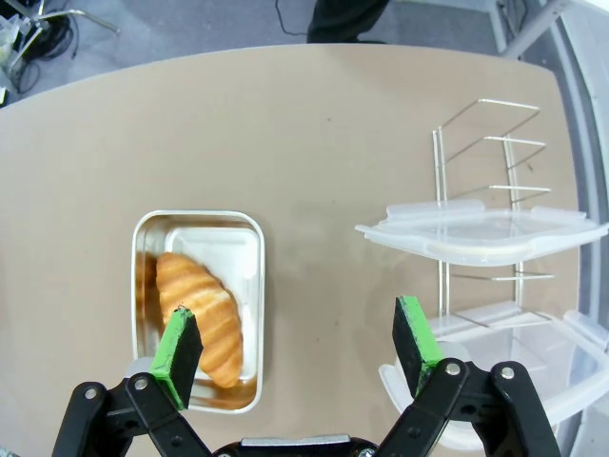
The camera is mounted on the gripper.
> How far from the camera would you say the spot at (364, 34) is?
Somewhere near 124.6 centimetres.
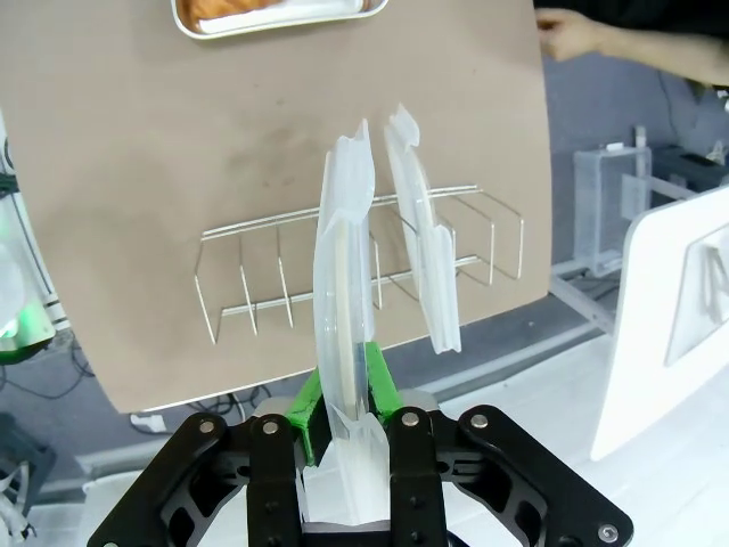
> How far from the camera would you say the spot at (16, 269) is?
Somewhere near 44.0 centimetres.
